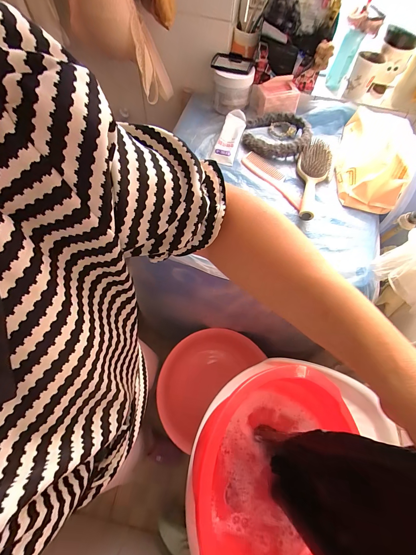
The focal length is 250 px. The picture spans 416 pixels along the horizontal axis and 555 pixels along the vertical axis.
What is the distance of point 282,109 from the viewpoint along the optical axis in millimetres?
648

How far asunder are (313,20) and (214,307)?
2.468 ft

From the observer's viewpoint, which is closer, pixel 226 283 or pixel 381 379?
pixel 381 379

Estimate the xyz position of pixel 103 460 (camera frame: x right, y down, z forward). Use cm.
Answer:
(-12.3, 21.6, 29.8)

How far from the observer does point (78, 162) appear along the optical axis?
146mm

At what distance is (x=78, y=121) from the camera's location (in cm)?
13.7

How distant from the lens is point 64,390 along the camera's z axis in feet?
0.583

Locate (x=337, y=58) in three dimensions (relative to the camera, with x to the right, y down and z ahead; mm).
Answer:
(313, -532, 611)

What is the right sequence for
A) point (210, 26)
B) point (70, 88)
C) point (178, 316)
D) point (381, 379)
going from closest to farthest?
1. point (70, 88)
2. point (381, 379)
3. point (210, 26)
4. point (178, 316)

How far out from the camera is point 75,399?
7.41 inches

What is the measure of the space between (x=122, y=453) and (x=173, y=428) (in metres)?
0.487

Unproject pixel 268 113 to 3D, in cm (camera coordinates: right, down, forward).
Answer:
(15.7, -42.8, 65.5)

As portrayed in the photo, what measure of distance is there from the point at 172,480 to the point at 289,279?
122.5 cm

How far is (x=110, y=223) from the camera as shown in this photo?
0.171 meters

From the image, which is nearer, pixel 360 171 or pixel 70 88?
pixel 70 88

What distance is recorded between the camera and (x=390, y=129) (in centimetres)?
59.4

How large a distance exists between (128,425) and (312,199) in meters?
0.540

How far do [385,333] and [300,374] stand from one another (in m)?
0.347

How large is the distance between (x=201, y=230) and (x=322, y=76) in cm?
73.9

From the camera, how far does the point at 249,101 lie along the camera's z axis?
680 mm

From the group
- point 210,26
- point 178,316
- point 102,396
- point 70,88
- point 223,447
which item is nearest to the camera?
point 70,88

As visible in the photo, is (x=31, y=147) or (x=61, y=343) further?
(x=61, y=343)

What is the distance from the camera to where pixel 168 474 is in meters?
1.076
